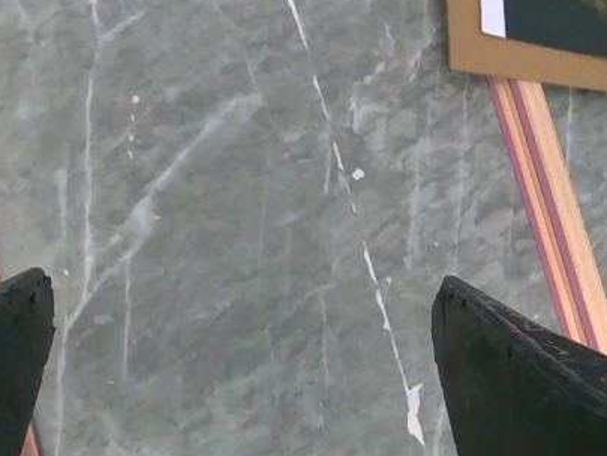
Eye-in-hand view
Looking through the camera, point (6,141) is about 310 millimetres away.
Looking through the camera, point (564,234) is about 380 millimetres away.
Looking through the camera, point (158,299) is about 324 millimetres away.
Looking through the camera, point (135,440) is about 313 millimetres away.
Looking through the camera, point (366,443) is about 349 millimetres away.
Looking through the camera, point (0,234) is about 305 millimetres away.
Looking through the camera, point (480,120) is about 395 millimetres away.
